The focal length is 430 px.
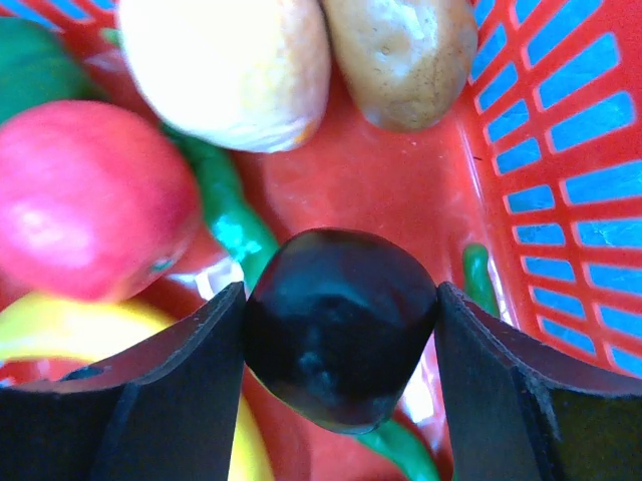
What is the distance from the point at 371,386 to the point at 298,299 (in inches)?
1.22

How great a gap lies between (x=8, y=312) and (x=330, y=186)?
14.7 centimetres

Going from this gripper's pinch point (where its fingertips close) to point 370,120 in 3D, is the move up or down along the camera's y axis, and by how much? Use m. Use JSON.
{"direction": "up", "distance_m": 0.069}

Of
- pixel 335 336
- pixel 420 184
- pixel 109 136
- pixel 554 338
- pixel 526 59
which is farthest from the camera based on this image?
pixel 420 184

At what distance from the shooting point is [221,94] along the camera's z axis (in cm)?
14.9

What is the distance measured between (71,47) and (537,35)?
201 mm

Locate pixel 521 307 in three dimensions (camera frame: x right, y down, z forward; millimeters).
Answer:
(95, 32, 200)

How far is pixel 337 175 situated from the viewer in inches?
8.27

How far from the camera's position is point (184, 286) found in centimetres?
21.8

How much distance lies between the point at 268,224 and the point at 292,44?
88mm

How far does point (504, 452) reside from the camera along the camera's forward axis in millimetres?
76

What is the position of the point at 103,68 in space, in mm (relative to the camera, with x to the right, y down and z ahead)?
(-103, -82, 213)

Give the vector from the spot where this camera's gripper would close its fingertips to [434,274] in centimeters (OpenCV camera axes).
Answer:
(4.8, -0.1, 5.8)

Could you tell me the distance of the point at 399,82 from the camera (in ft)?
0.517

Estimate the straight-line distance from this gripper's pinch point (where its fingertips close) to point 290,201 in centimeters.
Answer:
7.6

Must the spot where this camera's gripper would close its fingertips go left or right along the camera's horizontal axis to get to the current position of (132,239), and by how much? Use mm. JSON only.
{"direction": "left", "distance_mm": 75}

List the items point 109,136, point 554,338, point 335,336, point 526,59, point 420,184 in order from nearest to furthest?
point 335,336 → point 526,59 → point 109,136 → point 554,338 → point 420,184

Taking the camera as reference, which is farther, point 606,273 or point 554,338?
point 554,338

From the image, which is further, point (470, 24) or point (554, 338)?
point (554, 338)

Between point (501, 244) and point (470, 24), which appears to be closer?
point (470, 24)

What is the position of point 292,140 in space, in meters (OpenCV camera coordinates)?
(-0.011, -0.040, 0.174)

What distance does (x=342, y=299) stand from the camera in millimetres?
114

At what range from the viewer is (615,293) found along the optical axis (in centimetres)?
12.9

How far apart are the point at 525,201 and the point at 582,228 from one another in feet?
0.116

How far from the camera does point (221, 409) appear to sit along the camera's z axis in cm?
10.5

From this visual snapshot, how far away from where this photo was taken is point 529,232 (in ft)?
0.575

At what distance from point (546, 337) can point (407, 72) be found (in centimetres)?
12.9
